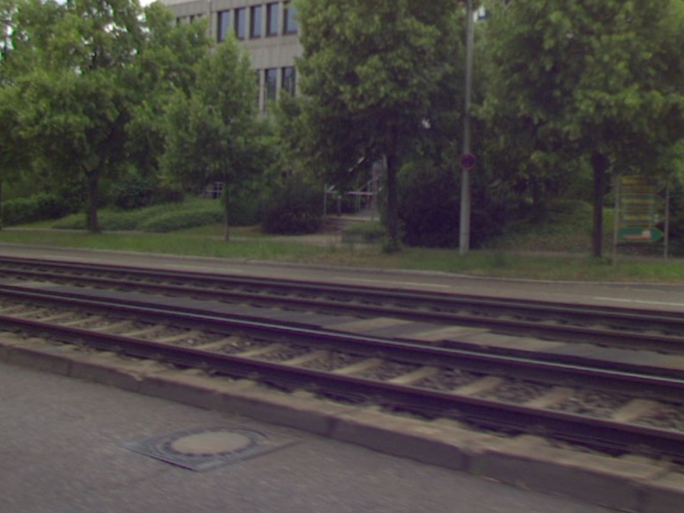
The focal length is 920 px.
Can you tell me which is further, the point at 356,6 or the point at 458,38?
the point at 458,38

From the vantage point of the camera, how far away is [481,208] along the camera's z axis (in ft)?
96.1

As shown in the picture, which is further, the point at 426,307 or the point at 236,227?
the point at 236,227

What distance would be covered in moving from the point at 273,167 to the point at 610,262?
1380cm

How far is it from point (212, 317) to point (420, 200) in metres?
19.6

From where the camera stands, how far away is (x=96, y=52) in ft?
120

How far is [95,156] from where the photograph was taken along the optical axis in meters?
35.9

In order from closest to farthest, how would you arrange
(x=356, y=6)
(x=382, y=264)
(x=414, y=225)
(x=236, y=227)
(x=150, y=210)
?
(x=356, y=6) < (x=382, y=264) < (x=414, y=225) < (x=236, y=227) < (x=150, y=210)

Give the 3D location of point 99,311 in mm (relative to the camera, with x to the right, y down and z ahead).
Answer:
(-3042, 647, 11779)

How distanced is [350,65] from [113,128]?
600 inches

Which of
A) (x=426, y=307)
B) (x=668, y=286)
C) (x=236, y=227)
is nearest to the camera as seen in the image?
(x=426, y=307)

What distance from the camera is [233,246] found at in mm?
31143

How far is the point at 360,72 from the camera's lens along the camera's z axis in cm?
2219

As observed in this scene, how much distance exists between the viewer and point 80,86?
3310 centimetres

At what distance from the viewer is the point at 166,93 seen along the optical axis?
119ft

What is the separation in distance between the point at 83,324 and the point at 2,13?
115ft

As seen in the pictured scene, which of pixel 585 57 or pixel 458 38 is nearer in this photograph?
pixel 585 57

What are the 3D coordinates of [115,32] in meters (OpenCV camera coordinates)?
(-9.18, -8.81, 36.98)

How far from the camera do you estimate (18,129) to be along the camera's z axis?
115ft

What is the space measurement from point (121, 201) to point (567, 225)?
25.1 m

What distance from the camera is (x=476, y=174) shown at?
86.1 feet

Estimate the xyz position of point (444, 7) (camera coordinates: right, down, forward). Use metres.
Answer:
(2.82, -6.66, 24.91)

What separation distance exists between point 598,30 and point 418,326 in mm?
12400
